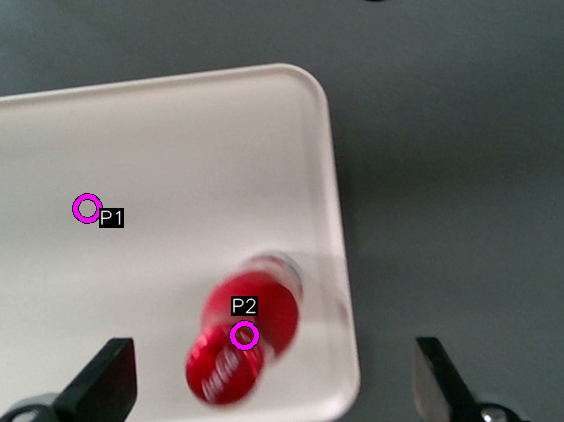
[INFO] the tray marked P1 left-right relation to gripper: left
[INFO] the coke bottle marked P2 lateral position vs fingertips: 1.1 cm left
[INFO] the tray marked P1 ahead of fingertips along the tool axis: 20.7 cm
